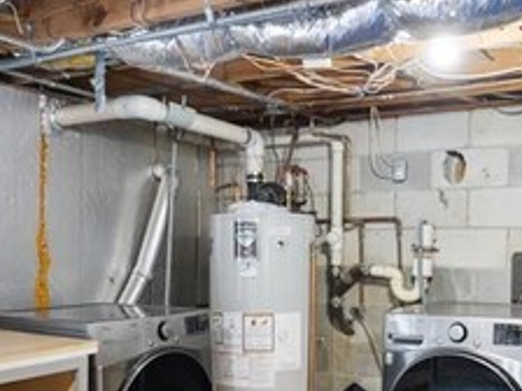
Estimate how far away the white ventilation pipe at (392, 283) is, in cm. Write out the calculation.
Opposite edges: (371, 265), (418, 303)
Physical size ≈ 30.9 cm
Size in pixels = √((418 - 371)² + (303 - 265)²) = 60 px
Focal length ≈ 720 px
Distance = focal length · physical size / size in pixels = 720 · 30.9 / 60 = 370.8 cm
